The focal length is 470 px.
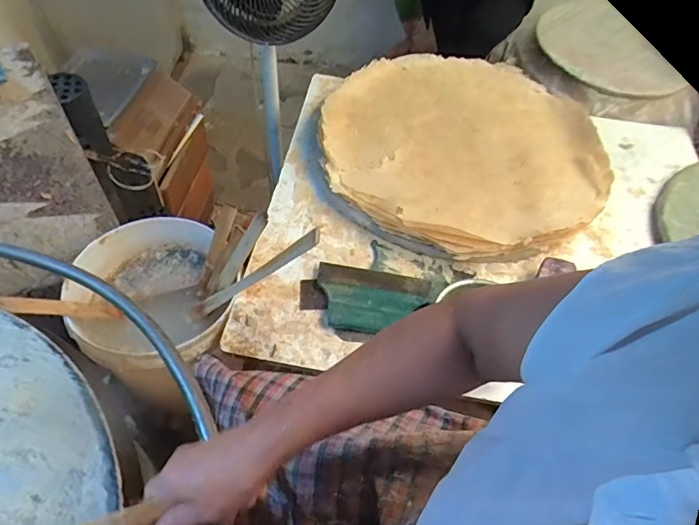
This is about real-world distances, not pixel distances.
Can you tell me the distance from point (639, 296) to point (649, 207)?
3.032 feet

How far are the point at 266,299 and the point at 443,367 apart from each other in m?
0.46

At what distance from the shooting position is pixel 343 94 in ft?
3.50

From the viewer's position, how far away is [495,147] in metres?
1.02

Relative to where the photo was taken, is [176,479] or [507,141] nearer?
[176,479]

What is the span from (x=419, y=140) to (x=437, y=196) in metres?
0.16

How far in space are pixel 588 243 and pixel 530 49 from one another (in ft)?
4.72

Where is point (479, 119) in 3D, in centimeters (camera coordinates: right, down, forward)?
(30.5, -33.5, 109.8)

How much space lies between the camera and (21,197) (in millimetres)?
835

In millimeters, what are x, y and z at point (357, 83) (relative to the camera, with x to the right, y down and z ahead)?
(18, -420, 1094)

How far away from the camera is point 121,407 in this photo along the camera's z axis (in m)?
0.98

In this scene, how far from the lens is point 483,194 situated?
921 millimetres

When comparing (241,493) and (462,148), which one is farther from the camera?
(462,148)

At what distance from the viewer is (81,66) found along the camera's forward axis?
130.1cm

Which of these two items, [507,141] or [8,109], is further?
[507,141]

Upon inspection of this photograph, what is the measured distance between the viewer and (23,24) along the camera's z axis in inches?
51.98

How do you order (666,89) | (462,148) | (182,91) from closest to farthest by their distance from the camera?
(462,148)
(182,91)
(666,89)

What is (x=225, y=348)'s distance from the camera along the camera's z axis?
726 millimetres

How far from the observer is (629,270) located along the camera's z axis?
0.27 meters

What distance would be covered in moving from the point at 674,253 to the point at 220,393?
22.36 inches

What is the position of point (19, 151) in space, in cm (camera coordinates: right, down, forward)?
(-55.9, -18.7, 79.0)

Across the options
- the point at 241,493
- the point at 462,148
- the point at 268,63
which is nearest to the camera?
the point at 241,493

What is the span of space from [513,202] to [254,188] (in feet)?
4.09
